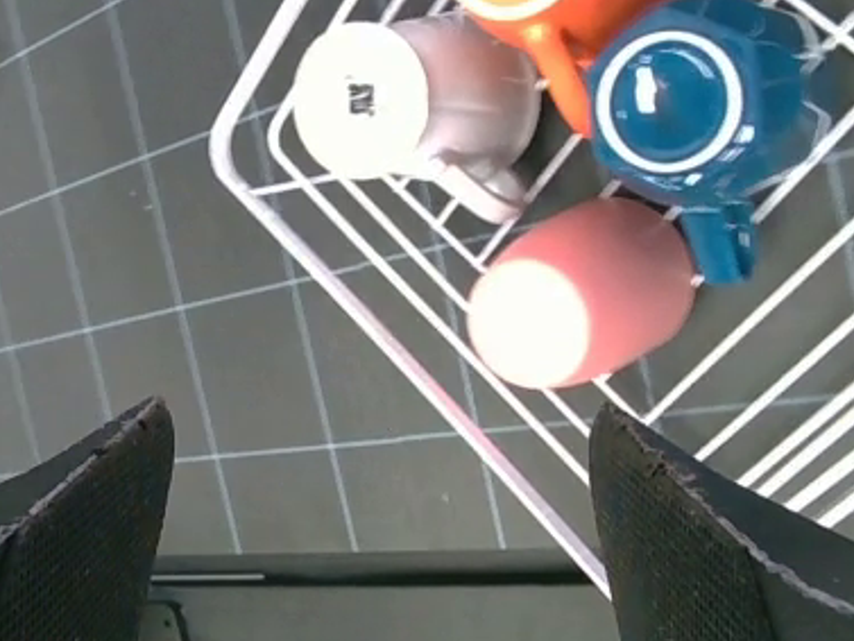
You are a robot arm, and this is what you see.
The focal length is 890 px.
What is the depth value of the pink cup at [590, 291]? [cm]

33.7

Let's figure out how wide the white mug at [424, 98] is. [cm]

7.5

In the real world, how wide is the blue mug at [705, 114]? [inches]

3.2

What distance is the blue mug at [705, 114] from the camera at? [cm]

29.3

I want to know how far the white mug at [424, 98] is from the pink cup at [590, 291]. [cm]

10.4

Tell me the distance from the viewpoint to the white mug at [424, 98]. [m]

0.364

